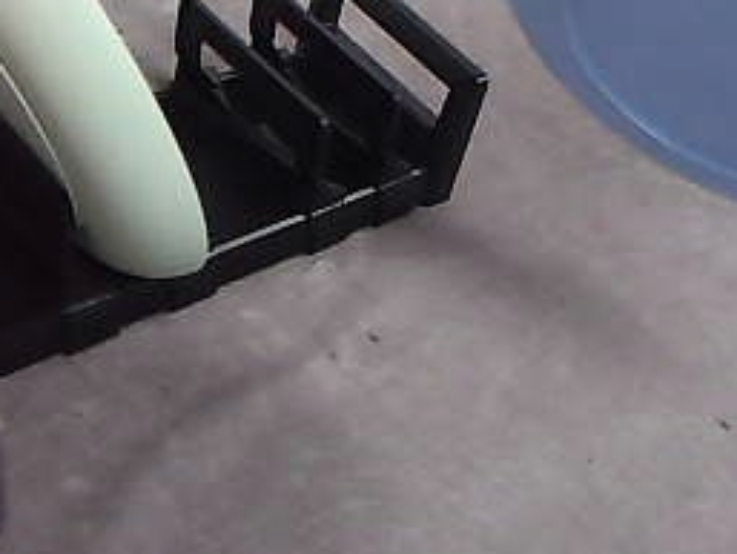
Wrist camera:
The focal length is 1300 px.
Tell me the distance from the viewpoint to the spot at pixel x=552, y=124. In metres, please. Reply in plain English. The spot at pixel x=552, y=124 sits about 0.74m away.
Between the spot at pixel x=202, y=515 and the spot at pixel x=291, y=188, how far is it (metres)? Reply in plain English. Roughly 0.17m.
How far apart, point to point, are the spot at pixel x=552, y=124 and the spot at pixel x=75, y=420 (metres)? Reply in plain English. That's roughly 0.34m.
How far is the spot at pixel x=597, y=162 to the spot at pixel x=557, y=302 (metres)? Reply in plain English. Around 0.12m.
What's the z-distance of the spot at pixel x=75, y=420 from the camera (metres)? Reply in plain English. That's 0.52m.
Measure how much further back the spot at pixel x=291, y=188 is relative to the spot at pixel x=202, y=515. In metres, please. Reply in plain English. The spot at pixel x=291, y=188 is farther by 0.11m.
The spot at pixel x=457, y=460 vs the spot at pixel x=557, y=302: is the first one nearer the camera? Yes.
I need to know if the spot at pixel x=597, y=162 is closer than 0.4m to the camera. No.
